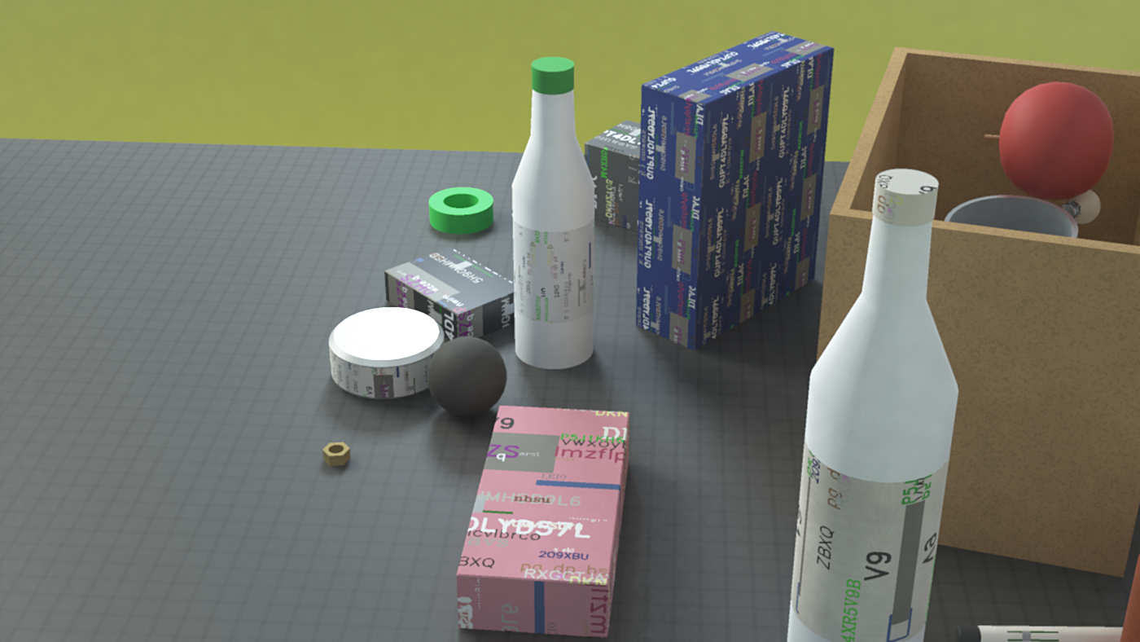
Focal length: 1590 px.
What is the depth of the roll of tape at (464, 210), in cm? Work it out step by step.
Physical span ≈ 5.6 cm
Endpoints: (429, 210), (493, 210)
Span in the image = 493 - 429 = 64 px
Distance = focal length · physical span / span in the image = 1590 · 5.6 / 64 = 139.1 cm
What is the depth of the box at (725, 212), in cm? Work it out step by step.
Physical span ≈ 22.7 cm
Endpoints: (714, 337), (740, 44)
Span in the image = √((740 - 714)² + (337 - 44)²) = 294 px
Distance = focal length · physical span / span in the image = 1590 · 22.7 / 294 = 122.8 cm
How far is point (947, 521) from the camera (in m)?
1.00
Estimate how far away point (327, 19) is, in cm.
461.2
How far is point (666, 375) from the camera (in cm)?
119.4
